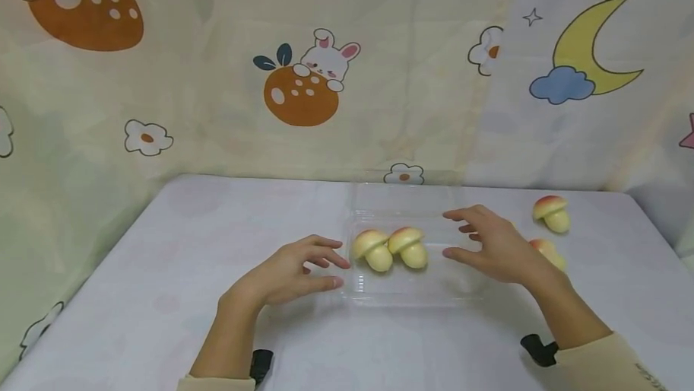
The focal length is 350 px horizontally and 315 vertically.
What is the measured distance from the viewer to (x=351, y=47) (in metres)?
0.55

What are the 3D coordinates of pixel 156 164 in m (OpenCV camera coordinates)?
(-0.379, -0.071, 0.755)

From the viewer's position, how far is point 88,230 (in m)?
0.63

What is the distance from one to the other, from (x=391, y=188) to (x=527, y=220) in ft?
0.94

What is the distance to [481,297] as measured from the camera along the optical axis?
538mm

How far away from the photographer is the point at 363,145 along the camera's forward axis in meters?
0.71

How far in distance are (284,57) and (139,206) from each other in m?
0.43

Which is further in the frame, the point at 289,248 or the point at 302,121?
the point at 302,121

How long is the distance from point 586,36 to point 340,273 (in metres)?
0.57

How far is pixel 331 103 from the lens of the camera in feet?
2.06

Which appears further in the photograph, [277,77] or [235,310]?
[277,77]

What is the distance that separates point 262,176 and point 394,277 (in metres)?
0.38

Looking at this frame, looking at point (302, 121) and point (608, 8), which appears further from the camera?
point (302, 121)

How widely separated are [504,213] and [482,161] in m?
0.13

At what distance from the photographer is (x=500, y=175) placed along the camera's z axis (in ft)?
2.42

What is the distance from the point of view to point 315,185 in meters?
0.78

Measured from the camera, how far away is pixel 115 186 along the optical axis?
2.198 feet

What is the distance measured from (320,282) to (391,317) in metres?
0.13

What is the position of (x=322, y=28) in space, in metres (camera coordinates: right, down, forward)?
(-0.035, -0.275, 0.521)

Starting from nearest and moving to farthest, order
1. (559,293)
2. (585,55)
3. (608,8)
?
(559,293)
(608,8)
(585,55)

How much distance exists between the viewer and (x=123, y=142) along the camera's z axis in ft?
2.20

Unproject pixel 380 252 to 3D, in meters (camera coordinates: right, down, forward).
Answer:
(0.055, 0.102, 0.579)

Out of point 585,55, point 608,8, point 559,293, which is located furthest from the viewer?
point 585,55
